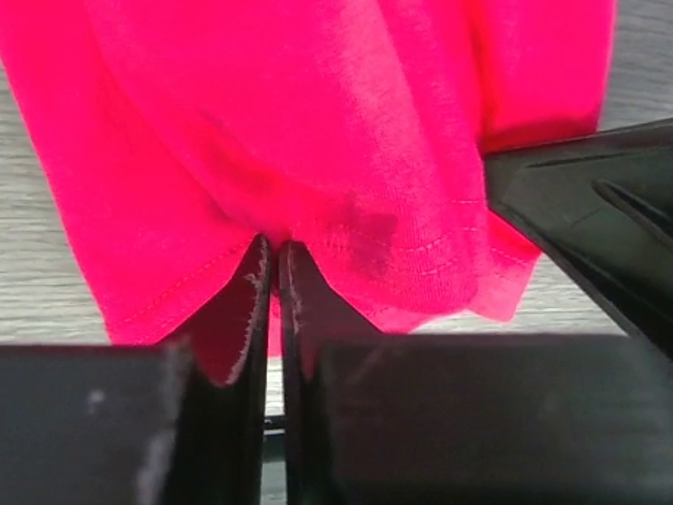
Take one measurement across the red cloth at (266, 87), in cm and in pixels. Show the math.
Real size ≈ 14.5 cm
Opposite edges: (12, 87), (603, 87)
Size in pixels = 603 - 12 = 591 px
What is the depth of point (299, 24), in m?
0.121
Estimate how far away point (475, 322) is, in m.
0.195
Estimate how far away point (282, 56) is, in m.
0.122
